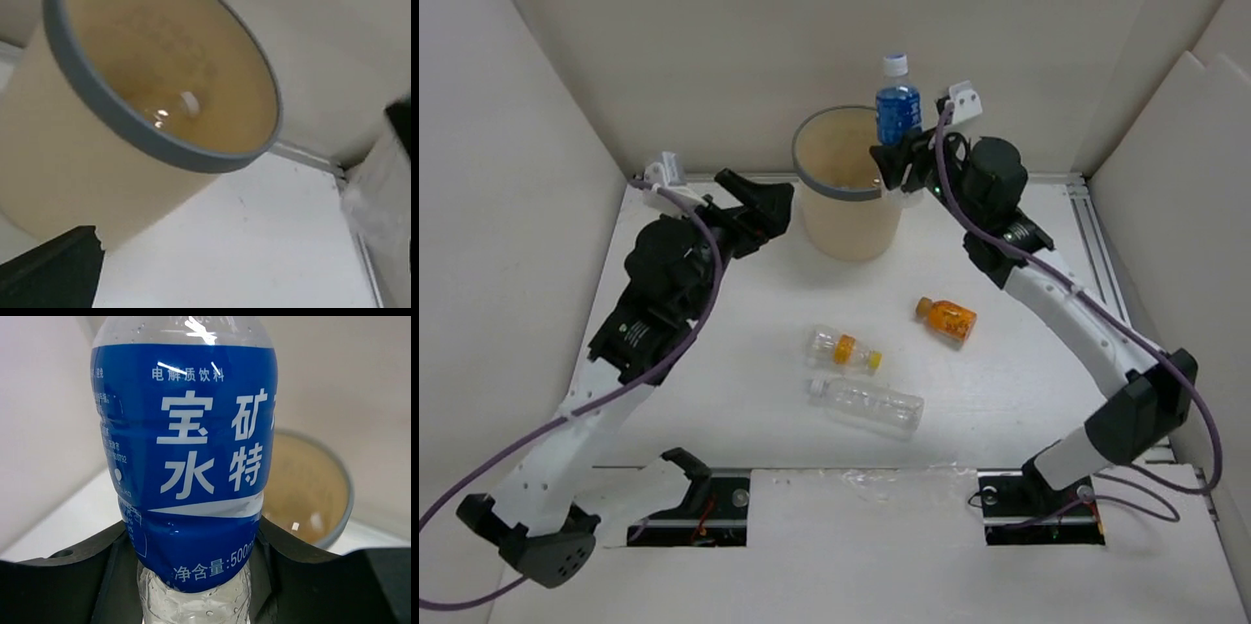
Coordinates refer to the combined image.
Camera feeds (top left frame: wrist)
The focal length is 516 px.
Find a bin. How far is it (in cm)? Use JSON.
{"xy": [74, 173], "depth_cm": 44.1}
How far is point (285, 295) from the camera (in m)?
0.759
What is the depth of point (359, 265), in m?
0.929
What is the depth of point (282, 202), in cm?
86.5
